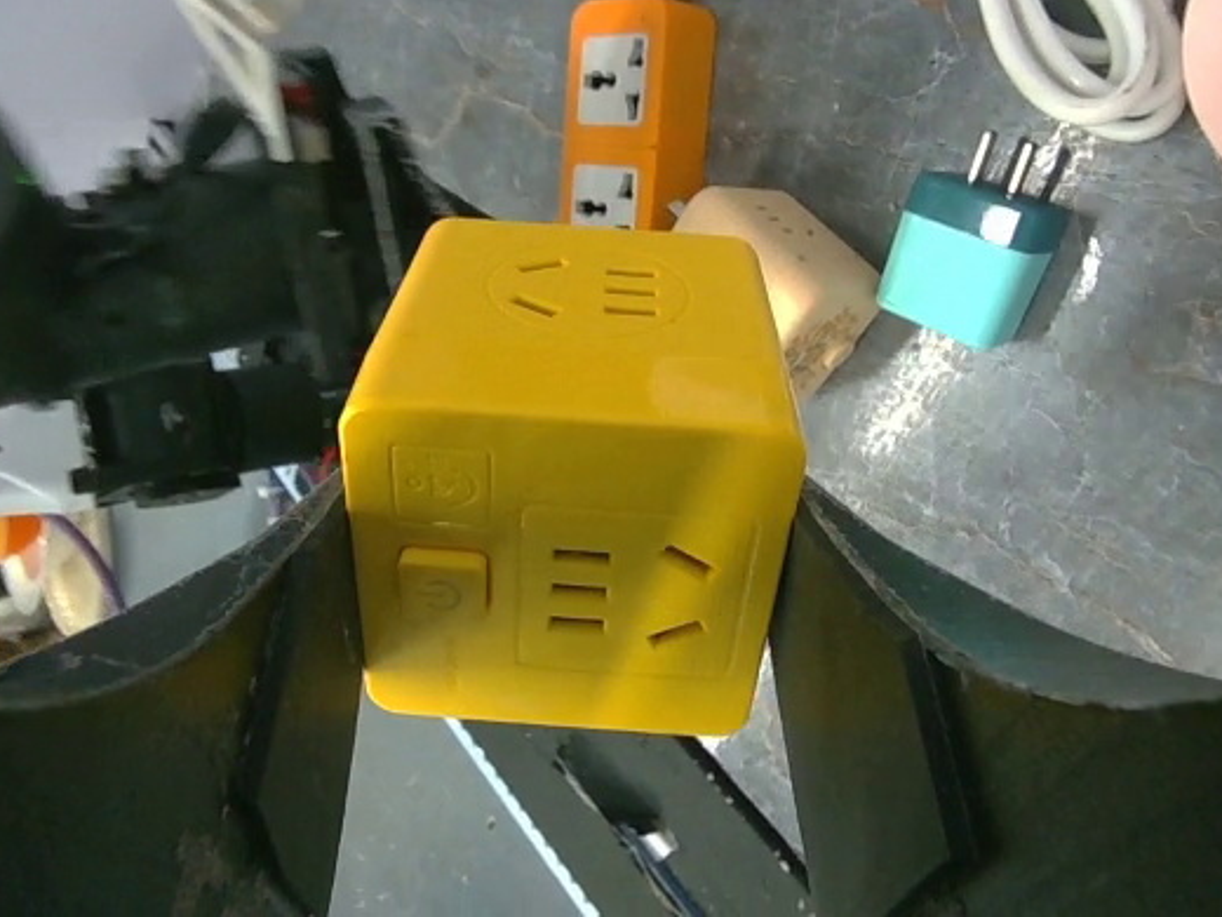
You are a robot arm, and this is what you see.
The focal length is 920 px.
For someone standing behind the camera and looking the same way, is the teal plug adapter at 974,245 to their right or left? right
One person says the teal plug adapter at 974,245 is left of the yellow cube socket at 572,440 in the camera view; another says right. Which word did the mistaken person use: right or left? left
Would an on-camera flash light the yellow cube socket more strongly than the teal plug adapter at 974,245? yes
After img = np.fliplr(img), which side of the yellow cube socket is the beige adapter at 821,283 on, right or left? left
